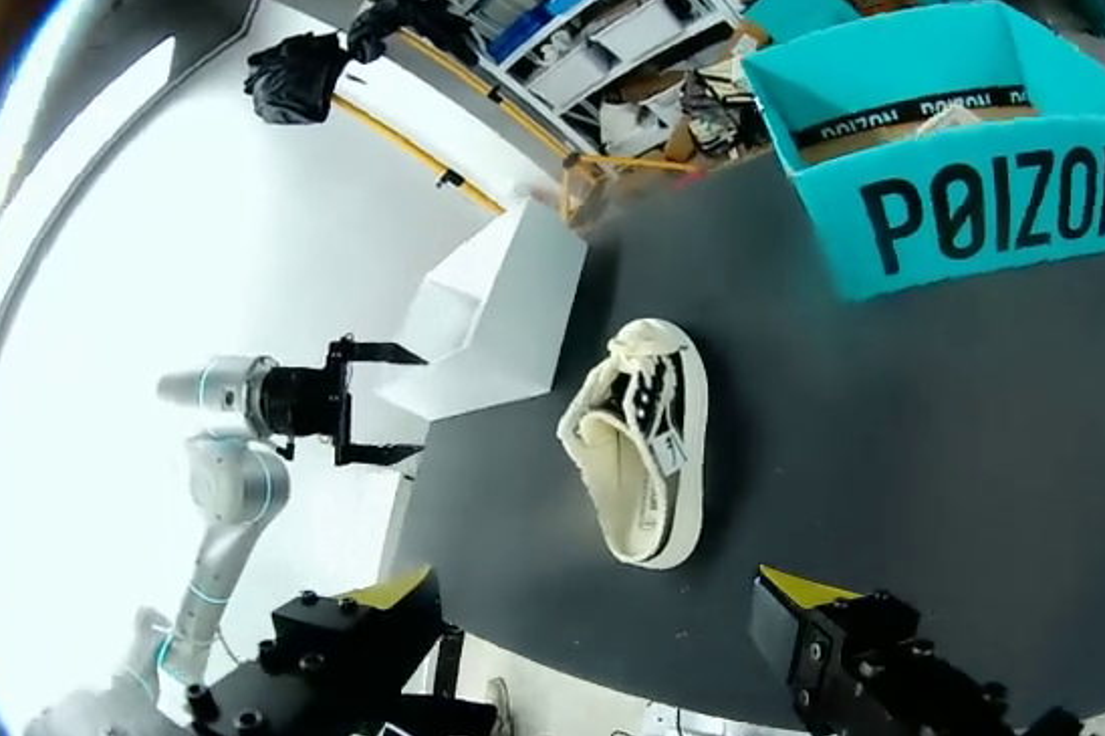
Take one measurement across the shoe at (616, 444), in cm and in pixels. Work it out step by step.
True span ≈ 13.2 cm
Endpoints: (561, 444), (704, 444)
Span in pixels = 704 - 561 = 143 px
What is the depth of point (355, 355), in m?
0.39
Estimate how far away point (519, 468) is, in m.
0.57
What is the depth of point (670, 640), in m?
0.34
